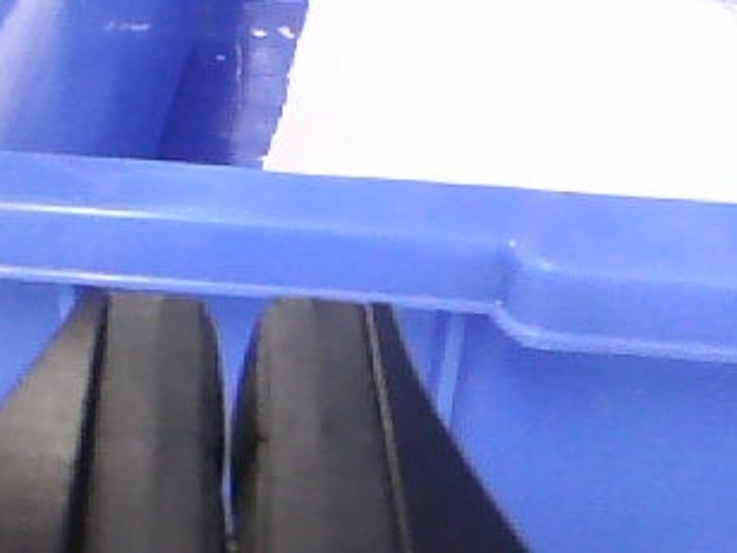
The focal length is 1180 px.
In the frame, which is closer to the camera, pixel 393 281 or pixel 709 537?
pixel 393 281

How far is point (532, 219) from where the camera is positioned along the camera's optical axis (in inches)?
7.24

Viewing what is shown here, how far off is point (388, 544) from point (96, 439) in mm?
24

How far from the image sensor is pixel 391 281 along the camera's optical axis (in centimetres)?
18.0

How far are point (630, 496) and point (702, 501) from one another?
0.013 m

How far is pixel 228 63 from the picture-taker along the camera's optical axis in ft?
1.855

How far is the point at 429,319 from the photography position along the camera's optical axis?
0.200 meters

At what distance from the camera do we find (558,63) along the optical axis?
17.50 inches

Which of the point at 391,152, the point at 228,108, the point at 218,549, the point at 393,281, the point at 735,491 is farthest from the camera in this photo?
the point at 228,108

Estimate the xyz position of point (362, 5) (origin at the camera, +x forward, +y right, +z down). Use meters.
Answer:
(0.465, -0.001, -0.107)

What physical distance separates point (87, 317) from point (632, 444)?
5.50 inches

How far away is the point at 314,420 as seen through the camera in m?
0.099

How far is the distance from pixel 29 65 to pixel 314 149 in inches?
4.86

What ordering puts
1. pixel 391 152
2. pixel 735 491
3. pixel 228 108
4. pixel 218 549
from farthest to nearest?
pixel 228 108 > pixel 391 152 > pixel 735 491 > pixel 218 549

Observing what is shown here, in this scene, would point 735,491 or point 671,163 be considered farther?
point 671,163

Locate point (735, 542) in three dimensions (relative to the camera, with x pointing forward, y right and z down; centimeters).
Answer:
(24.5, 6.8, 4.9)

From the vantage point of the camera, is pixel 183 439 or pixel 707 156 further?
pixel 707 156

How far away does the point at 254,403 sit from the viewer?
0.332 ft

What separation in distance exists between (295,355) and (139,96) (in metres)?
0.340

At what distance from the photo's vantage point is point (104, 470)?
9.0cm

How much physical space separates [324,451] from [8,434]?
0.024 metres

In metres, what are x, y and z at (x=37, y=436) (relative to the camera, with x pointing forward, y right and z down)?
(0.090, -0.025, 0.012)

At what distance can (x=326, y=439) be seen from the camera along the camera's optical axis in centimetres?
9.7
